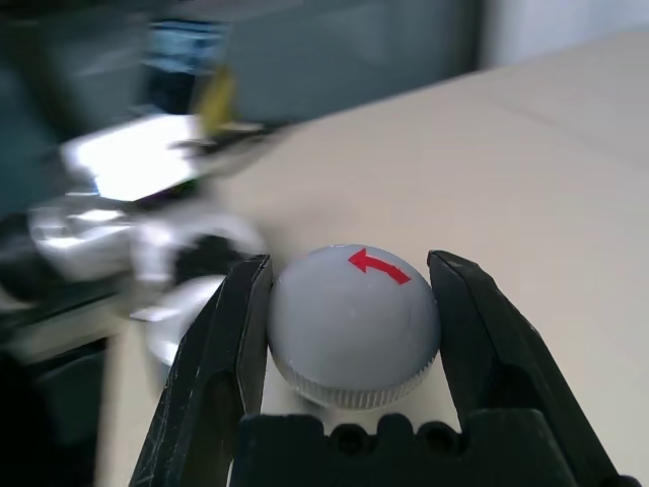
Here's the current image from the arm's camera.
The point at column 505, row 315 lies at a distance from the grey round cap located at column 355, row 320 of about 4 centimeters.
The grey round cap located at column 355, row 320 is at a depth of 10 centimeters.
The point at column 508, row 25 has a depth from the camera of 140 centimeters.
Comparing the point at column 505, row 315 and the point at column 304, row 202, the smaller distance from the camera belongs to the point at column 505, row 315.
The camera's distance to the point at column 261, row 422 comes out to 6 centimeters.
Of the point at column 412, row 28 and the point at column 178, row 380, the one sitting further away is the point at column 412, row 28.
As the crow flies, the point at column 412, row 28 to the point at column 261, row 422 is 154 centimeters.
